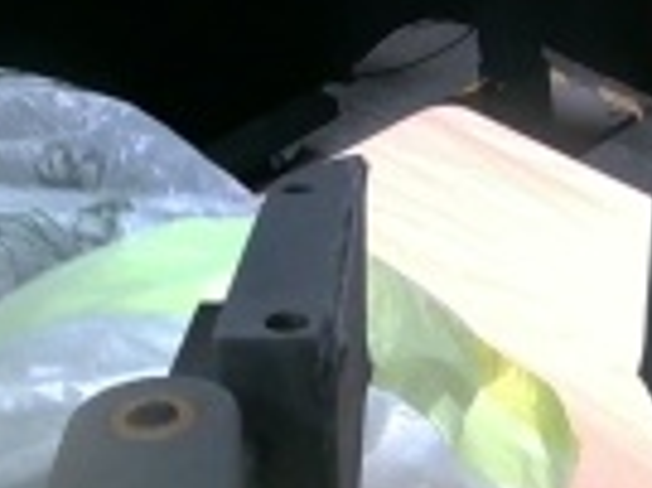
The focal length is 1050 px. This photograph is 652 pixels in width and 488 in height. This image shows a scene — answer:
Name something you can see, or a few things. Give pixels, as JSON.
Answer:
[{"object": "green hem", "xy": [437, 374]}]

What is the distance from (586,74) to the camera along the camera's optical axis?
1.720m

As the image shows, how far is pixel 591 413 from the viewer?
0.460m

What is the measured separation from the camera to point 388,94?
1.966 m

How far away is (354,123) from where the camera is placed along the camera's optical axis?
1907 mm

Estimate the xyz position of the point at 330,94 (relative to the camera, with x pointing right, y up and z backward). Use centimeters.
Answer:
(1.4, 27.6, -191.1)

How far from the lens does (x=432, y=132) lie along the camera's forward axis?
0.679 metres

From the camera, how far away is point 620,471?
1.413 ft

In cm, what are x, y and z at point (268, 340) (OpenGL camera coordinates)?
(-0.4, -0.7, -7.6)

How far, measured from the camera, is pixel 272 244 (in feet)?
0.303

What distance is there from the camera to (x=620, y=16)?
1577 mm

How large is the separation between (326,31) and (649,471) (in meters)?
1.441

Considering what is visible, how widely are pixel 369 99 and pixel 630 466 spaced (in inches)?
62.05
